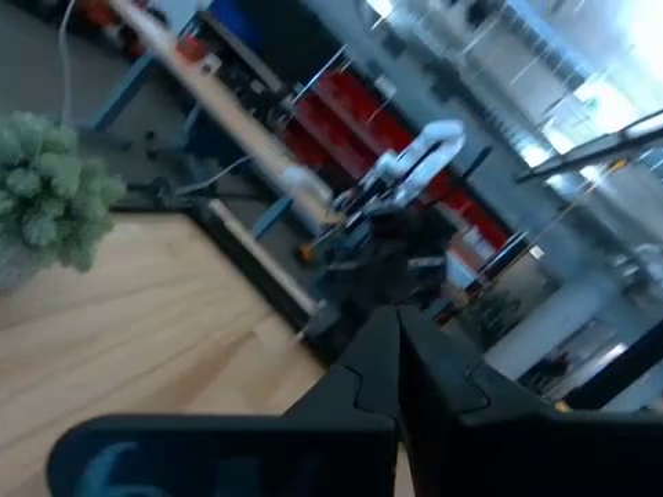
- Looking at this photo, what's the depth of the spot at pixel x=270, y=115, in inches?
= 132.4
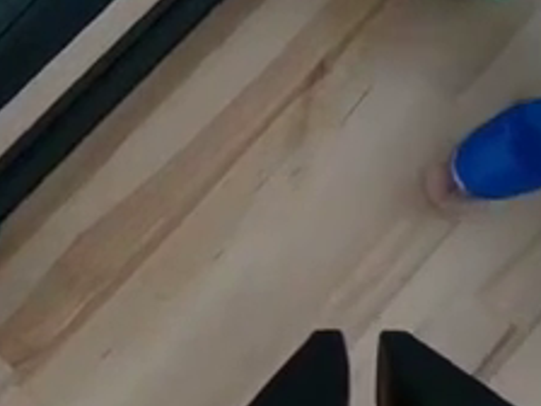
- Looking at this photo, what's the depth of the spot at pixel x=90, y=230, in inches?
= 16.5
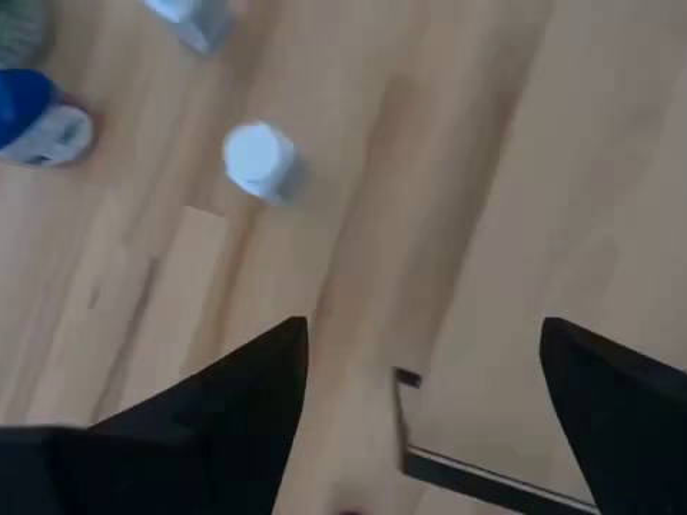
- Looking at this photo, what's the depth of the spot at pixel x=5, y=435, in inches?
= 1.5
